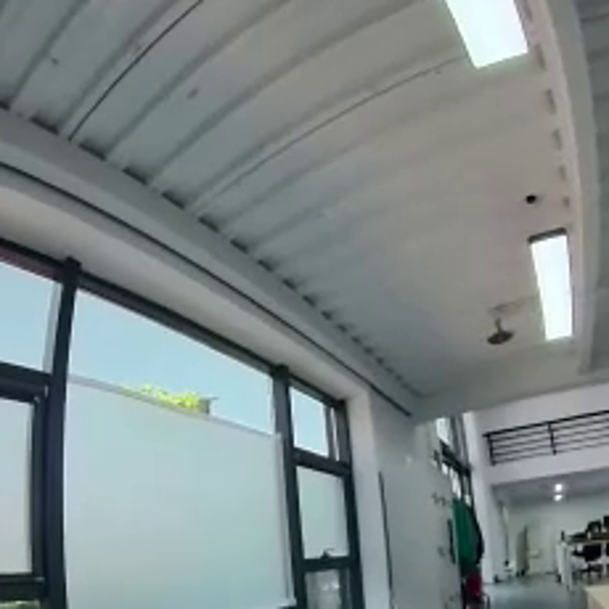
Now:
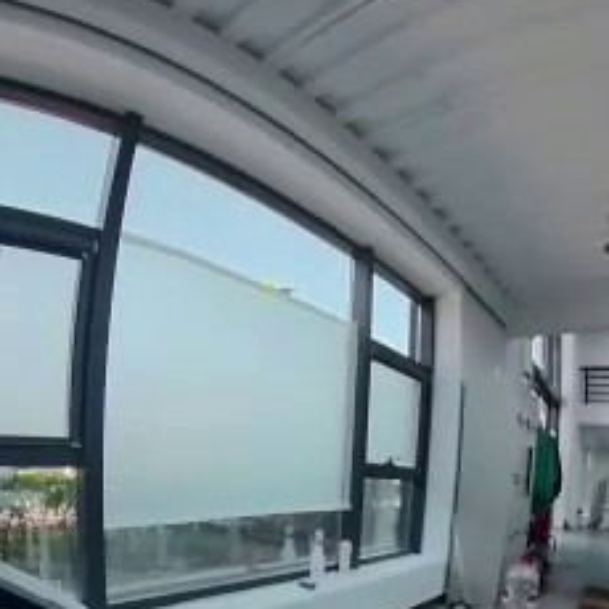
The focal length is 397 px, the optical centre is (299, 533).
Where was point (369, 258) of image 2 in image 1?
[284, 374]
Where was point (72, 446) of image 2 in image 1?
[36, 580]
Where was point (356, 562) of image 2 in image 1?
out of view
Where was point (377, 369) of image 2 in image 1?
[302, 472]
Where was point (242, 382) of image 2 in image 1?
[184, 502]
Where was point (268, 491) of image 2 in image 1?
[219, 598]
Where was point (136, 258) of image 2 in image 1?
[82, 397]
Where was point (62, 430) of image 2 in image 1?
[25, 565]
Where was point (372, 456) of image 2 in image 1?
[308, 552]
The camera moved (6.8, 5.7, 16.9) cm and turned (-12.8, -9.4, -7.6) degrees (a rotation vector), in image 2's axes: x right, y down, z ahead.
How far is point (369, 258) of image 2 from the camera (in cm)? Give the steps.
Match in image 1: (284, 374)
Lens distortion: too large to triangulate
Depth ≈ 234.9 cm
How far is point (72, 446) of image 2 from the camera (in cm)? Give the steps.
Match in image 1: (36, 580)
Lens distortion: too large to triangulate
Depth ≈ 134.8 cm
